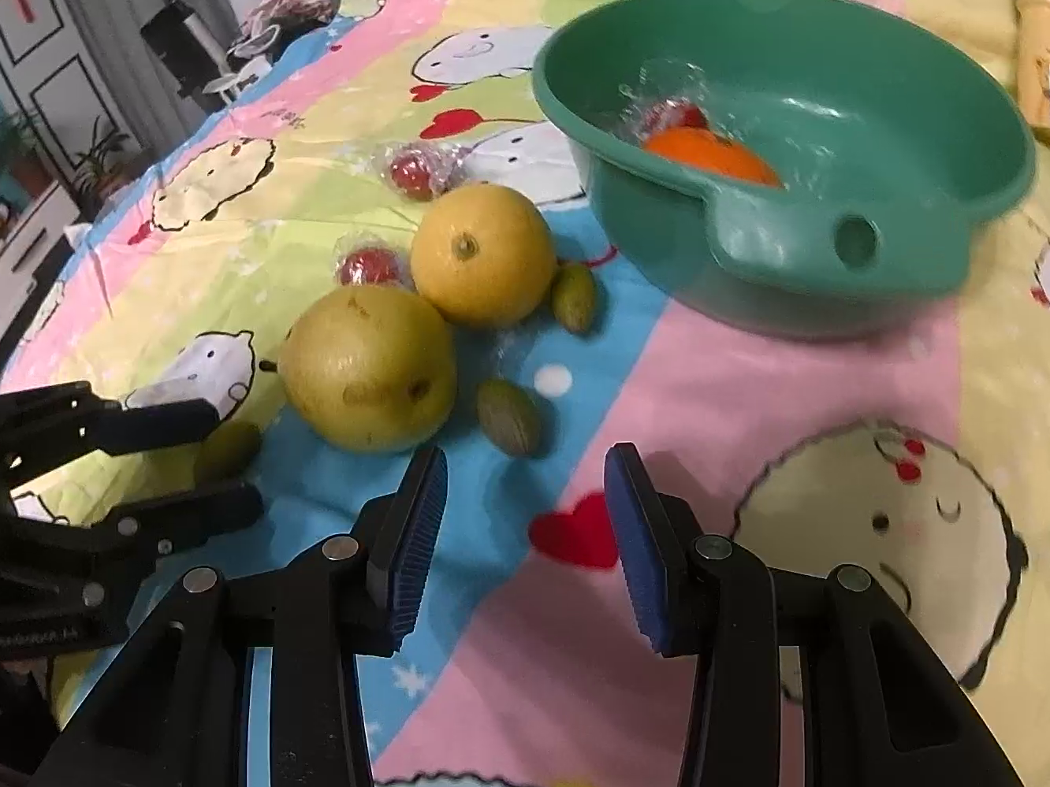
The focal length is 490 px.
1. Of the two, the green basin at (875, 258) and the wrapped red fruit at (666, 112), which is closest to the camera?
The green basin
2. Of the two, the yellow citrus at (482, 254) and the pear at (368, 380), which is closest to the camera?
The pear
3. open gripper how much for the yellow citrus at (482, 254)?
Approx. 49 millimetres
